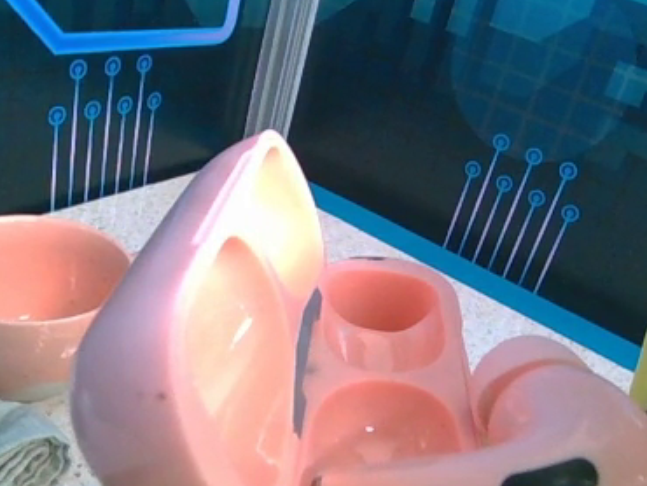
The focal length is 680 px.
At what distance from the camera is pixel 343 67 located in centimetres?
75.7

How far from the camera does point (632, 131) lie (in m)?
0.61

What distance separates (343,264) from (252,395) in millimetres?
36

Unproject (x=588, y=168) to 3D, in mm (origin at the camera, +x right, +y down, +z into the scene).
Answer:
(256, -72, 642)

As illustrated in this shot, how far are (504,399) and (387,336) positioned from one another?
2.4 centimetres

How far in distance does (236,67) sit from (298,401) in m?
0.72

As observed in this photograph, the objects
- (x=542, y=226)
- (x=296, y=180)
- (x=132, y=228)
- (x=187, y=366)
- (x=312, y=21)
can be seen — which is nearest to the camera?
(x=187, y=366)

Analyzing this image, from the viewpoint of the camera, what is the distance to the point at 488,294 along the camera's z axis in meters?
0.70

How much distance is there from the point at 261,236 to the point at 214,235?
0.02m

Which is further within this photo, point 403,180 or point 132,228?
point 403,180

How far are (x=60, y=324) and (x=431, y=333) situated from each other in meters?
0.32

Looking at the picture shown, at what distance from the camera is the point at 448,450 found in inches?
2.70

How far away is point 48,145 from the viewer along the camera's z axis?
1.936 feet

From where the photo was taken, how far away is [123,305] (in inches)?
2.19

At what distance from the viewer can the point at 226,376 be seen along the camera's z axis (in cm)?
6.3

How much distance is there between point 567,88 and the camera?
63.2 cm

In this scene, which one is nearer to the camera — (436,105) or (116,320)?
(116,320)

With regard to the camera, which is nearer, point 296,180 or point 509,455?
point 509,455

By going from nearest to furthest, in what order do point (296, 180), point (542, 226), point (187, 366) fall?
point (187, 366), point (296, 180), point (542, 226)

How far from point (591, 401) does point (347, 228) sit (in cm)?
66.1

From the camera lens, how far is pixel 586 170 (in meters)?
0.64

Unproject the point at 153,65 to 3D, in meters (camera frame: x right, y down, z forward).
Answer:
(-0.160, -0.168, 0.648)

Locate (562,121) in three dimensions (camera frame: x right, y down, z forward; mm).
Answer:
(231, -118, 644)
